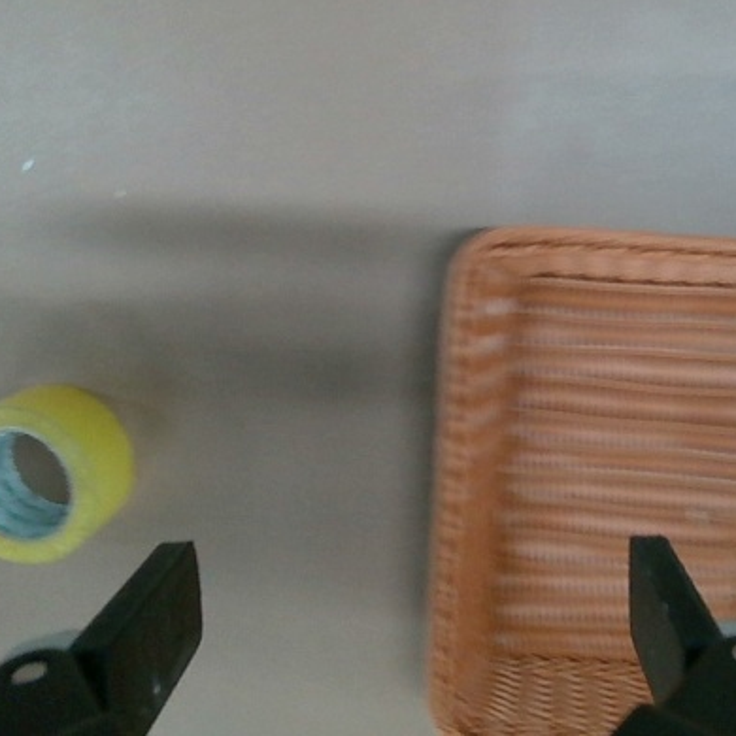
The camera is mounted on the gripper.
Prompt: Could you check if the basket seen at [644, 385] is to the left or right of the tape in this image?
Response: Right

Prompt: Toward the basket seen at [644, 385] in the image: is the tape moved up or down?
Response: Up

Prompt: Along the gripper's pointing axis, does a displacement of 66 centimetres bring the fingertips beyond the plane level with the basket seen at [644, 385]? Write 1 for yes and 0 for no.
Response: 1

